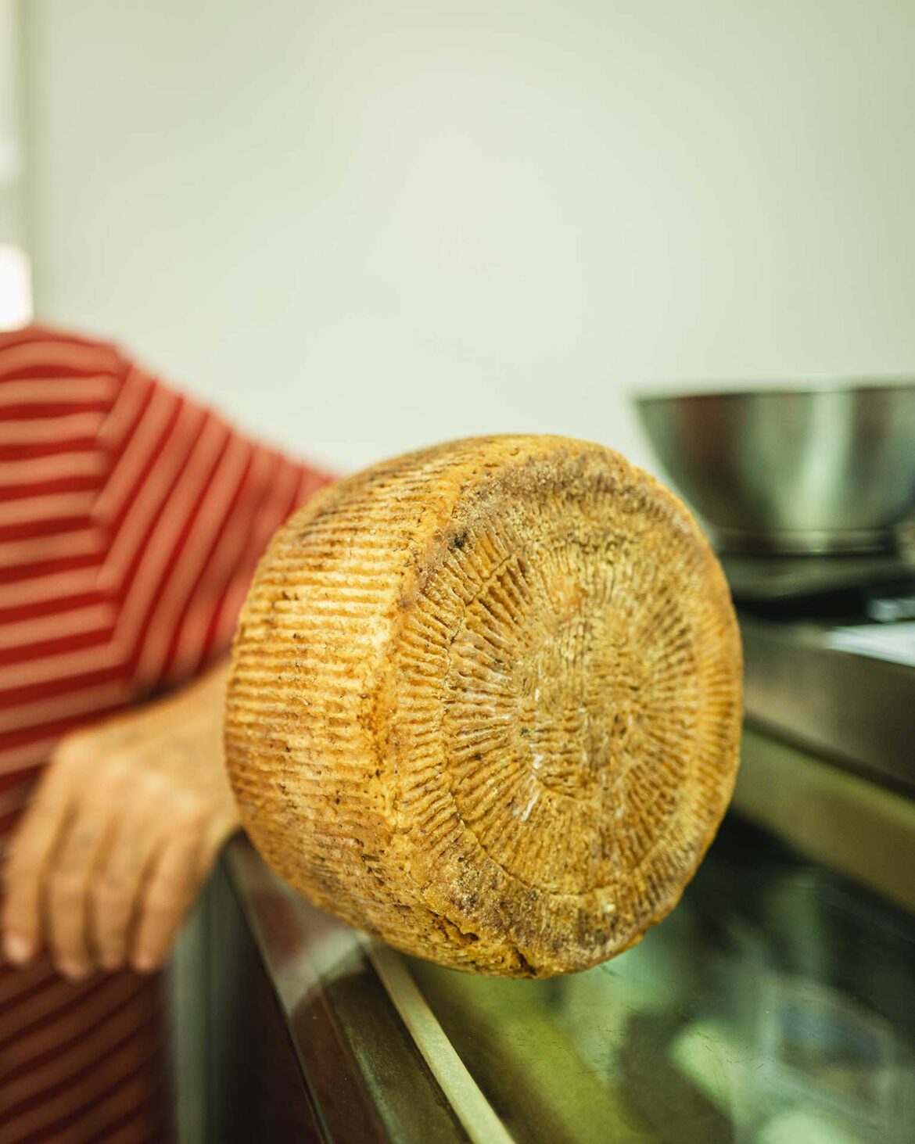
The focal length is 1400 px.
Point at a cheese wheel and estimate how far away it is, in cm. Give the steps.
Location: (486, 701)
Endpoints: (468, 966), (509, 436)
Size in the image = √((509 - 468)² + (966 - 436)²) = 532 px
Actual size ≈ 21.0 cm
Distance = focal length × actual size / size in the image = 1400 × 21.0 / 532 = 55.3 cm
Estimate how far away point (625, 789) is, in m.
0.570
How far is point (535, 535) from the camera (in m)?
0.551
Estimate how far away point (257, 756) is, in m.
0.561
